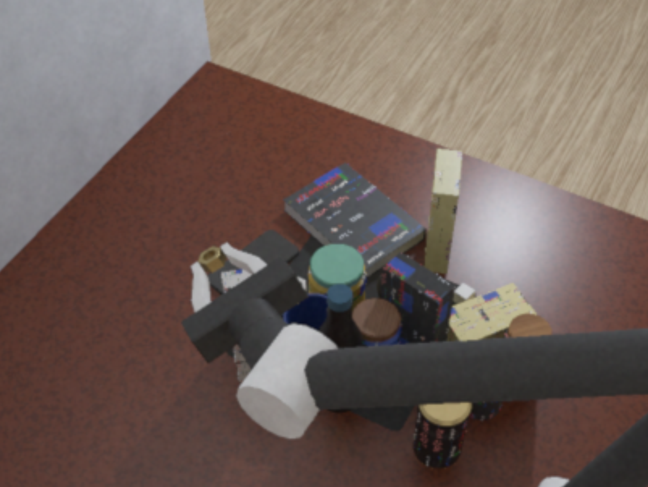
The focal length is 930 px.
Prompt: Give me the range from the camera to the book located at 354,217.
Response: 149 cm

Prompt: Find the depth of the box located at 417,300.
Response: 122 cm

Prompt: Is the can located at 440,434 less than 190 cm from the camera? True or false?
Response: true

Prompt: Is point 545,355 less than 140 cm out from the lens? True or false?
Response: true

Prompt: From this vantage point, how far off is point 314,172?
Response: 159 cm

Prompt: Please report the distance between the lens and point 380,209.
Response: 150 cm

Prompt: What's the length of the vector from the box located at 417,300 to the book located at 354,217?
Response: 30 cm

Prompt: In this picture, how far from the camera is point 416,319?
Response: 126 cm

